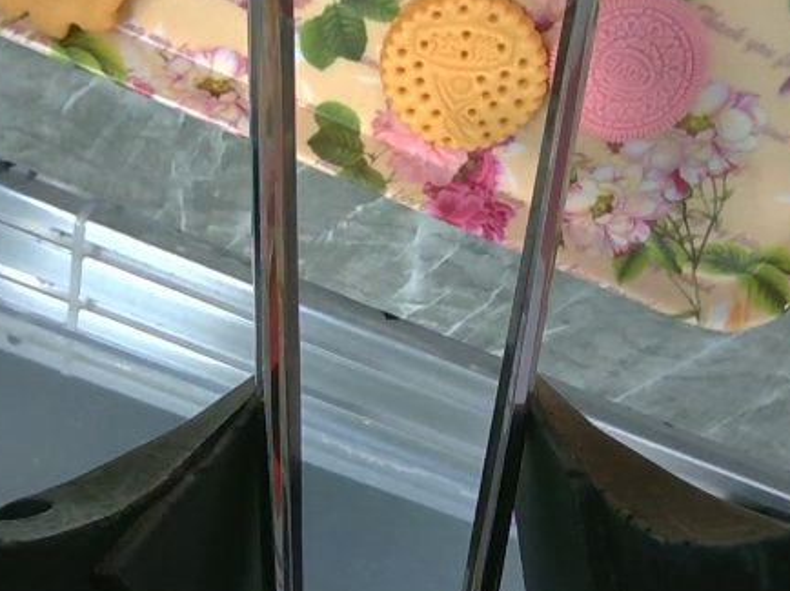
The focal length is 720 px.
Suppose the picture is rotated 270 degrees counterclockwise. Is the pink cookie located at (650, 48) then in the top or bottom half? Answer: bottom
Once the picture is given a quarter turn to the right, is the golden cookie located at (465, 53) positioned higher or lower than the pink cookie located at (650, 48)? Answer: higher
